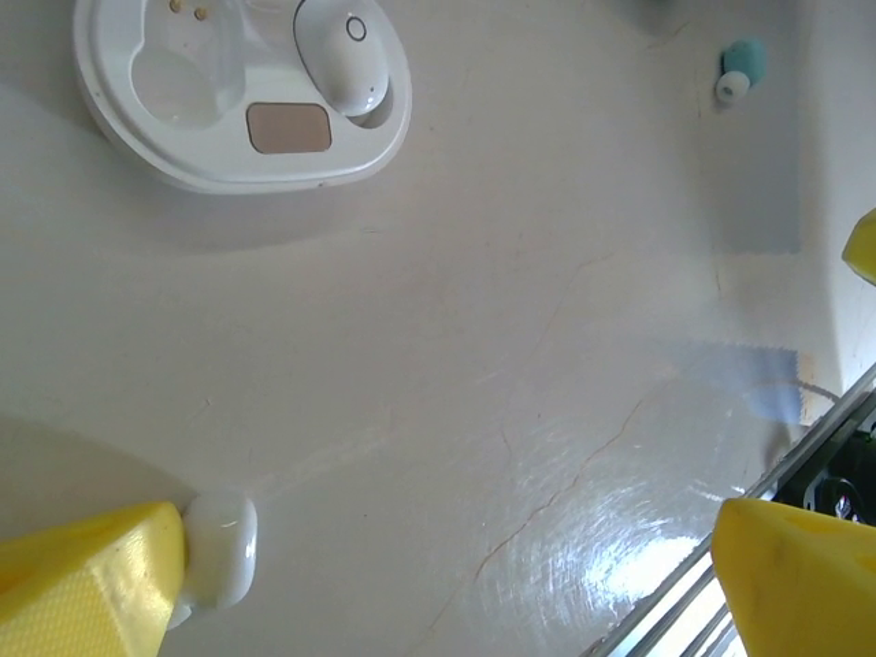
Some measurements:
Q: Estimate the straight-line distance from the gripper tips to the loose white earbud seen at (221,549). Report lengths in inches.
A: 1.9 inches.
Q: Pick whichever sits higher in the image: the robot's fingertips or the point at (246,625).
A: The robot's fingertips.
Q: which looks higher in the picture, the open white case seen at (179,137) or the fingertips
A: The open white case seen at (179,137).
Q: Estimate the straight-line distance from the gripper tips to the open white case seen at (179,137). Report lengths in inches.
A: 3.1 inches.
